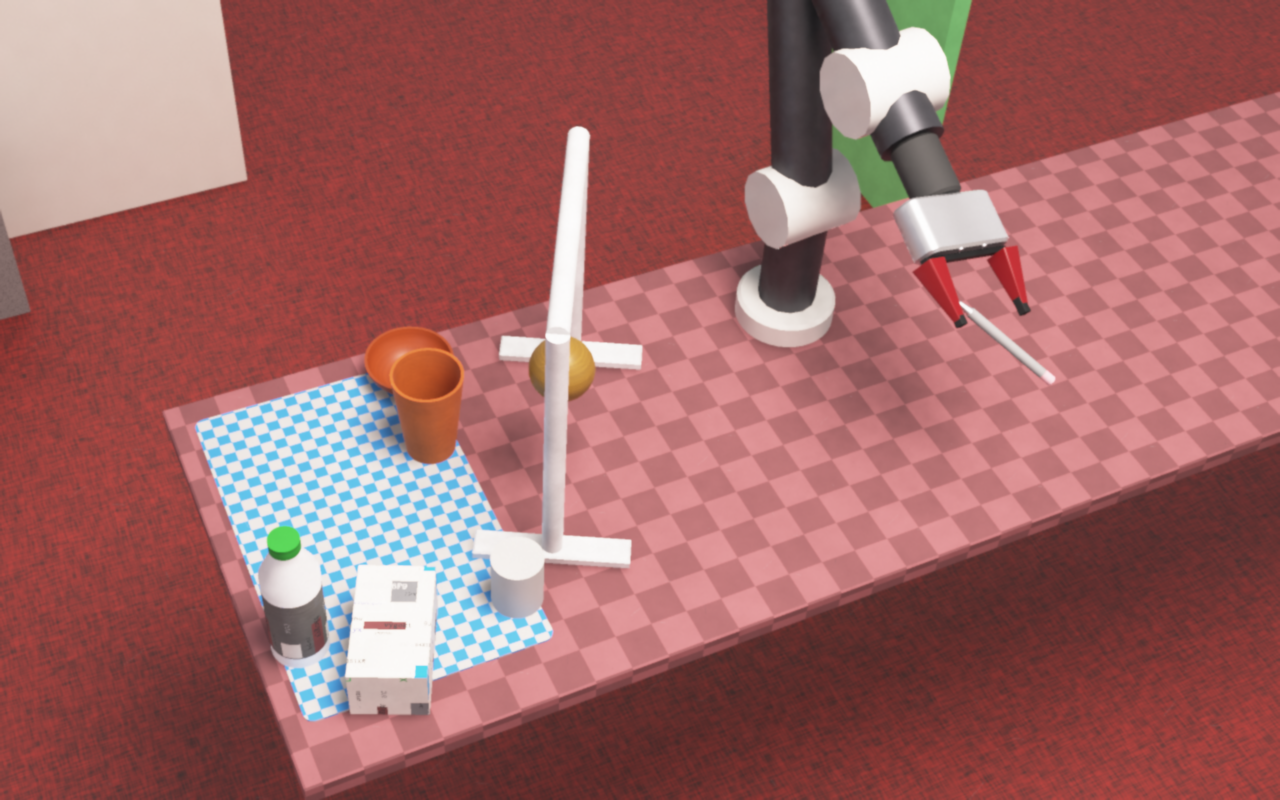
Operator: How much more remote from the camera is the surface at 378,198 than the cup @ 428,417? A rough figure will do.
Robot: Approx. 1.5 metres
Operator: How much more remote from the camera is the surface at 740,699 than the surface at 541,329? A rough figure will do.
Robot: Approx. 0.6 metres
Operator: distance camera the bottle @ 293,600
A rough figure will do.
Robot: Approx. 1.5 metres
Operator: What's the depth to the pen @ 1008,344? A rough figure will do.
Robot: Approx. 1.6 metres
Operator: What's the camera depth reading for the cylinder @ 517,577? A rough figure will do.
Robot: Approx. 1.6 metres
